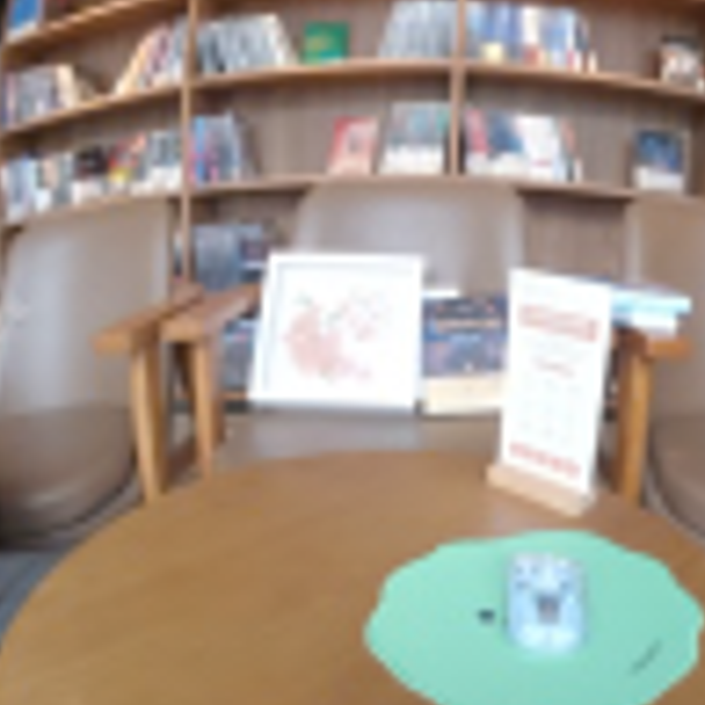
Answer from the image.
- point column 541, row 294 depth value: 56.4 centimetres
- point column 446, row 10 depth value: 182.3 centimetres
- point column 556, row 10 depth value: 176.0 centimetres
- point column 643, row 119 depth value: 205.6 centimetres
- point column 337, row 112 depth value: 222.6 centimetres
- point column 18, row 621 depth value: 44.2 centimetres
